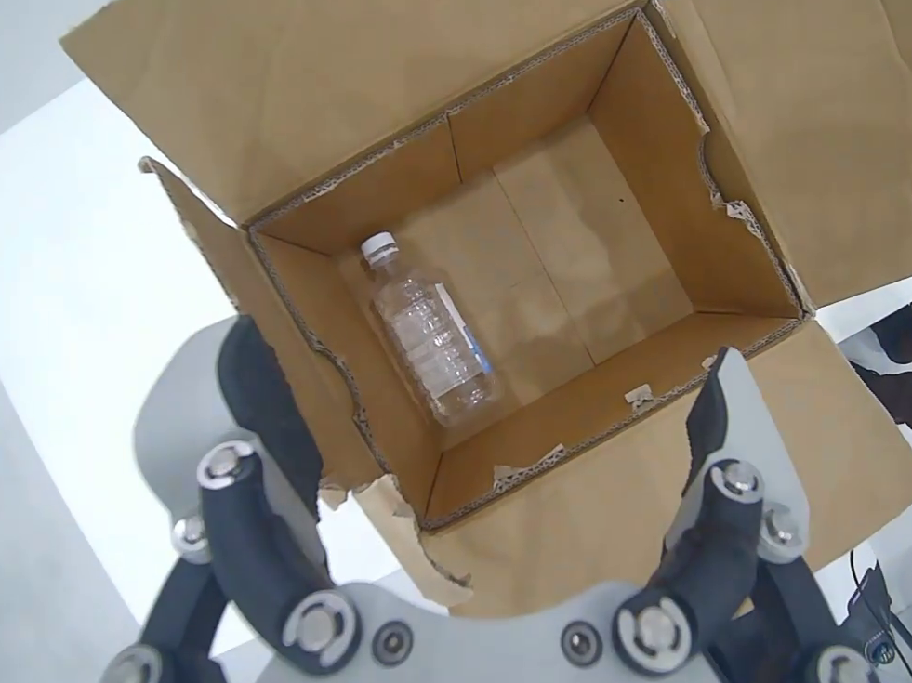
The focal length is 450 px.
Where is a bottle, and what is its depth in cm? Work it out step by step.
Location: (437, 348)
Opposite edges: (375, 235), (474, 415)
Size in pixels = √((474 − 375)² + (415 − 235)²) = 205 px
Real size ≈ 18.3 cm
Depth = focal length × real size / size in pixels = 450 × 18.3 / 205 = 40.2 cm
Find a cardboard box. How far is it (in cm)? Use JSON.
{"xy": [437, 48], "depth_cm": 25.9}
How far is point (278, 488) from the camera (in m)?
0.086
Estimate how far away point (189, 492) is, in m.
0.085
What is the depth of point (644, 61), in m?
0.302
